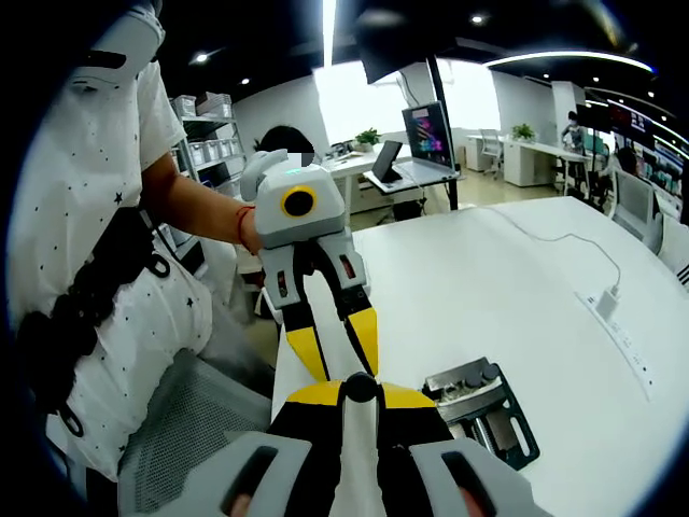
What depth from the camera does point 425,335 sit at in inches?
12.87

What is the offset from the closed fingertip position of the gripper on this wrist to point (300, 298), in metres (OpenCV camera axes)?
(-0.045, -0.042, 0.043)

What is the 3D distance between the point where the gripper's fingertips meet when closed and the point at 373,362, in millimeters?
29

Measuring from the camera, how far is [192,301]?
0.759 feet

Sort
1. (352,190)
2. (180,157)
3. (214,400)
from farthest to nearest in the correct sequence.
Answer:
(352,190) > (180,157) > (214,400)

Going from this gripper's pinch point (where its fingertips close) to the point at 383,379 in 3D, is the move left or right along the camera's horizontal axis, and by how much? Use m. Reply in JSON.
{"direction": "right", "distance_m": 0.034}

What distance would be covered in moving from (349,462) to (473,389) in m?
0.162

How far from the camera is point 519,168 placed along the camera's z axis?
2.394 metres

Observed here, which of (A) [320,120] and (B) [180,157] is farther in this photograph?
(A) [320,120]

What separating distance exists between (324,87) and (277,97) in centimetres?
86.4

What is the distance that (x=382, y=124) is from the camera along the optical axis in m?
3.463

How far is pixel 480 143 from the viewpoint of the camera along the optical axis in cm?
307.8

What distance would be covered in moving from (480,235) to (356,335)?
501mm

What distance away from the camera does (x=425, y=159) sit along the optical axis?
775 mm

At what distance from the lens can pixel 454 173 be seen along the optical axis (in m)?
0.631

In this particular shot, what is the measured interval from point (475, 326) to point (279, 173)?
333 millimetres

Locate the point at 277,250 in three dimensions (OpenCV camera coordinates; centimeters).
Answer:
(-6.8, -1.9, 19.0)

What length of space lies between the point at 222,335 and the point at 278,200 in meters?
0.242

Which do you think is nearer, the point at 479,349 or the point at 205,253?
the point at 479,349

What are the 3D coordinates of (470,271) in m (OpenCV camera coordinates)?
(0.232, -0.002, 0.417)

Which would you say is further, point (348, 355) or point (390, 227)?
point (390, 227)

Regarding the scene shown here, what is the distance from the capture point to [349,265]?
0.189 metres

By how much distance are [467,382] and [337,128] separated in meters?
4.261

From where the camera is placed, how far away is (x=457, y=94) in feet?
9.785

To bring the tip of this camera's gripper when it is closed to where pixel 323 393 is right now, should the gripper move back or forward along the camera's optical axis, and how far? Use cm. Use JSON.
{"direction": "back", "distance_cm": 3.7}

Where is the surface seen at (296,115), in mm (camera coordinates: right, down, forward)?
(-1044, -2794, 3272)

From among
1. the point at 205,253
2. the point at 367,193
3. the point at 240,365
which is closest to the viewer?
the point at 240,365
